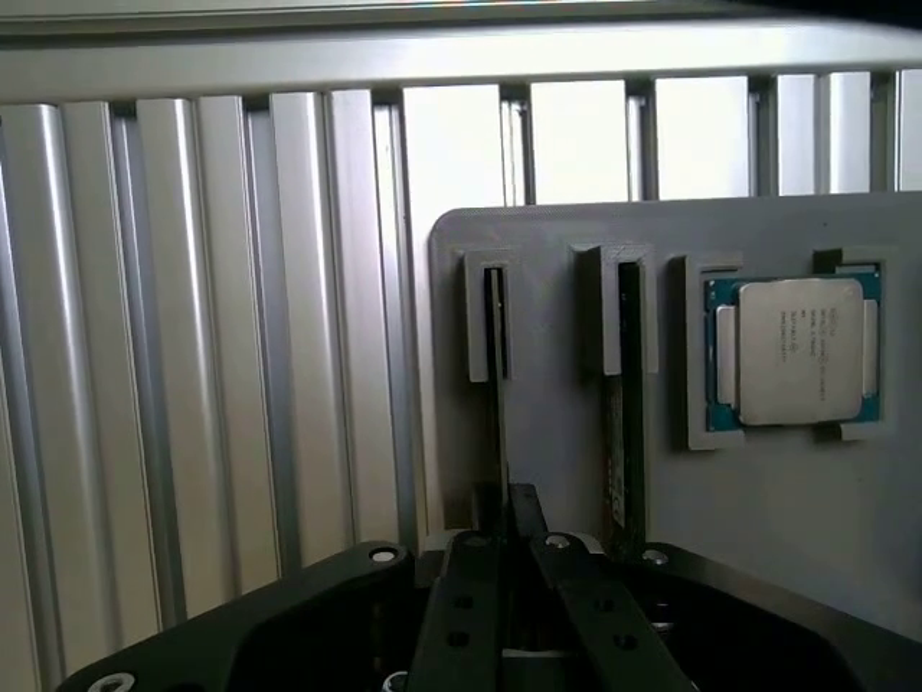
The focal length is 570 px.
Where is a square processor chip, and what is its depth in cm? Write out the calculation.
Location: (793, 342)
Endpoints: (708, 354), (876, 347)
Apparent size = √((876 - 708)² + (354 - 347)²) = 168 px
Real size ≈ 5.1 cm
Distance = focal length · real size / apparent size = 570 · 5.1 / 168 = 17.3 cm
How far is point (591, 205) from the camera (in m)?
0.173
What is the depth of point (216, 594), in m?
0.181
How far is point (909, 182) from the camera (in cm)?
18.3
